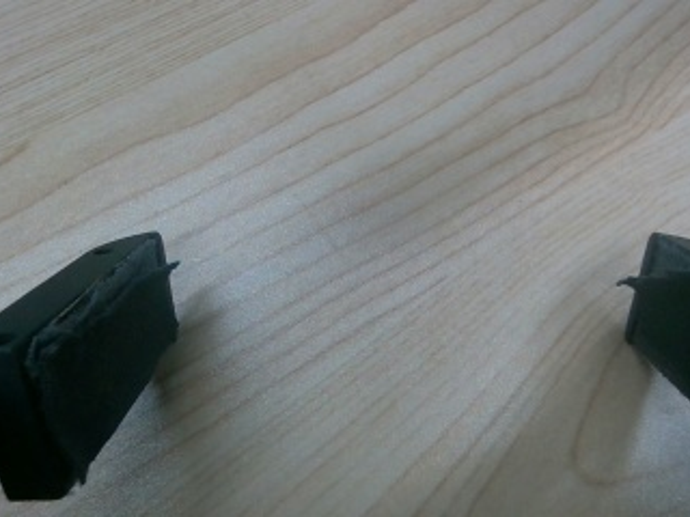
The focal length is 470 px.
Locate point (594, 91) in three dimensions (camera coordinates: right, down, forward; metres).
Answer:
(0.066, -0.044, 0.121)

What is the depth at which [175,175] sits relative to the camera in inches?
4.48

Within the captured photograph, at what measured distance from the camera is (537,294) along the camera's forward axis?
3.98 inches

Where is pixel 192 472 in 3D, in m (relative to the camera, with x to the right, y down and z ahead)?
(-0.029, 0.041, 0.090)

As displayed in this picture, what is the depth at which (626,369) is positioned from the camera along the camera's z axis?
3.72 inches

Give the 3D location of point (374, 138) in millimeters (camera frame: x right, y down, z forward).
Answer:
(7, -30, 116)

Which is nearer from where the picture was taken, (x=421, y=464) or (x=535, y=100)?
(x=421, y=464)

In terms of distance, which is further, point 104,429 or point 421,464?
point 421,464

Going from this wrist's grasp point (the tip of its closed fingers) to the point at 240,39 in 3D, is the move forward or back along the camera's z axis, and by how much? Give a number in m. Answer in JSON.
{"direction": "forward", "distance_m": 0.018}

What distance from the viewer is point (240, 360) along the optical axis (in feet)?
0.32

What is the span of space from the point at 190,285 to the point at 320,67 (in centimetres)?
6.6

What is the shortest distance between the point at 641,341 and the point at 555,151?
0.05 meters

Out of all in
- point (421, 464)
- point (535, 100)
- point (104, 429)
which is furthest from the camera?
point (535, 100)

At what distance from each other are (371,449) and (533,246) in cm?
5.7

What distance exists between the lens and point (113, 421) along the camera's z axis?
0.07 metres

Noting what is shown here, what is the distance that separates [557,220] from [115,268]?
0.302 feet

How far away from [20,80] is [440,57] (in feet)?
0.36

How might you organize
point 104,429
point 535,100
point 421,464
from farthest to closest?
point 535,100 → point 421,464 → point 104,429

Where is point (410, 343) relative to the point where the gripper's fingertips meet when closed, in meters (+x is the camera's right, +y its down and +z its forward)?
(-0.001, 0.016, -0.013)

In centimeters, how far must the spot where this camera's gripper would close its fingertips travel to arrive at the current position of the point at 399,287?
1.0

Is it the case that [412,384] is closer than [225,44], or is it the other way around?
[412,384]

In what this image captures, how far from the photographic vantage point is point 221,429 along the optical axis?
0.09 metres

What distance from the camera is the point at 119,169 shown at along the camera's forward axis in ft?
0.38

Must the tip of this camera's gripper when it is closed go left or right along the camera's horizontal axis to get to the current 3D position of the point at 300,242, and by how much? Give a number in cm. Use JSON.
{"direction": "left", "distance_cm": 2.5}

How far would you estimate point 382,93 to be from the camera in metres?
0.12

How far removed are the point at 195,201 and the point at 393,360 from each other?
0.193 feet

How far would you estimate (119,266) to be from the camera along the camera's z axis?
74 millimetres
